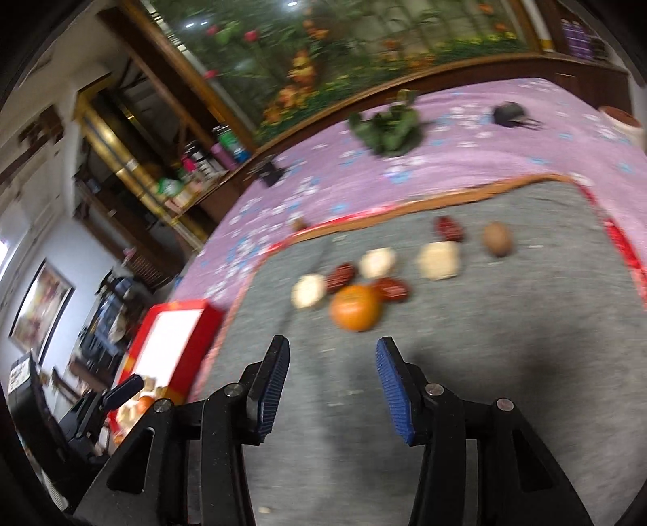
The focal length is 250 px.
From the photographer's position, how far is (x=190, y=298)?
0.419 meters

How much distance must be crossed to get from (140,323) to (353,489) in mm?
3491

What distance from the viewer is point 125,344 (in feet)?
8.651

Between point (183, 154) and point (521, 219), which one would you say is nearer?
point (521, 219)

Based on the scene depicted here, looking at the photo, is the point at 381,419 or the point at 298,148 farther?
the point at 298,148

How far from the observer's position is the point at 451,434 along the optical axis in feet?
0.176

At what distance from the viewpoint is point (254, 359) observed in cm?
21.9

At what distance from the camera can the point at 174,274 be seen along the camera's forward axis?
3.420 meters

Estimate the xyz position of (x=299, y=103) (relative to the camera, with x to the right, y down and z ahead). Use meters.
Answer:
(-0.174, -0.981, 1.142)

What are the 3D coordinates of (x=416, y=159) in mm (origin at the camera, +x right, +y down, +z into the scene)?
(116, -159, 292)

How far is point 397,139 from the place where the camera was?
31.5cm

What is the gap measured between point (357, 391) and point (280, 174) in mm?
543

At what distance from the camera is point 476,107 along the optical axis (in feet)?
1.008

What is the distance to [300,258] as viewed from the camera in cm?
27.5

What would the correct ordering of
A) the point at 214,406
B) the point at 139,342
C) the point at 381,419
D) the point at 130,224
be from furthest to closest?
the point at 130,224 → the point at 139,342 → the point at 381,419 → the point at 214,406

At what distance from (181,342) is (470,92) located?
2.287 feet

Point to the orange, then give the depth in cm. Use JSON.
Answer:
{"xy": [356, 308], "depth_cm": 16.5}

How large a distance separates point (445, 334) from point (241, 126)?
1.664 metres
